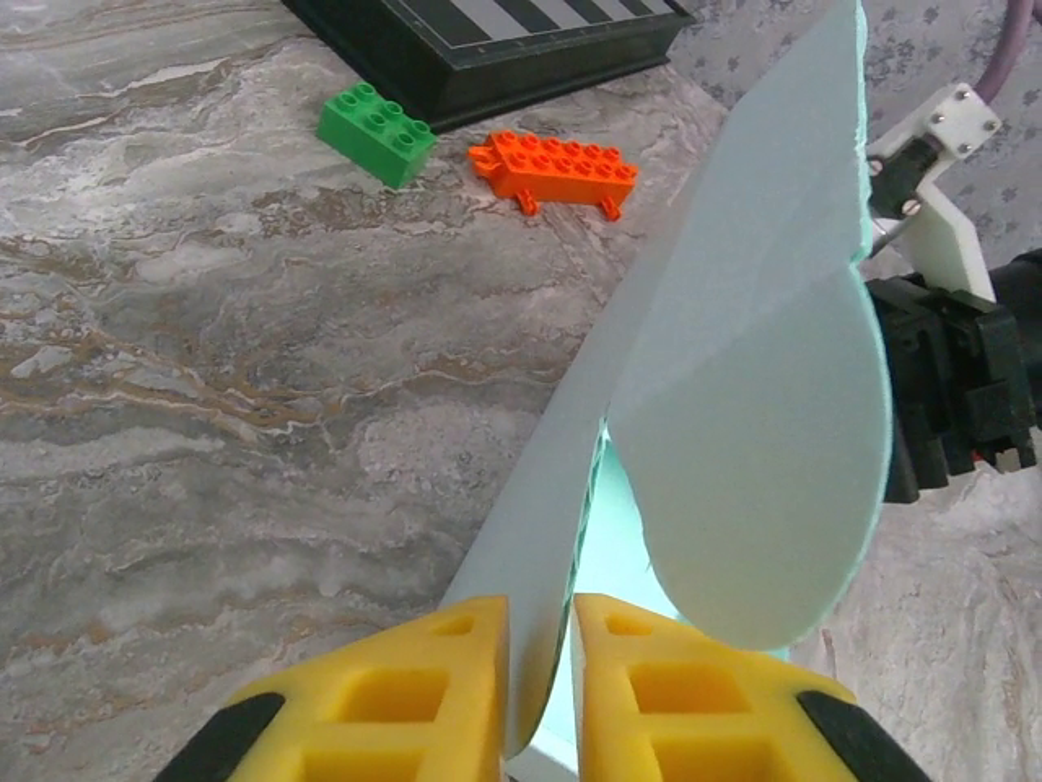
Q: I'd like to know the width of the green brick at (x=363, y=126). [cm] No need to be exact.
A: 5 centimetres
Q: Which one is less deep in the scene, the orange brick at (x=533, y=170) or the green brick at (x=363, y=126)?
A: The green brick
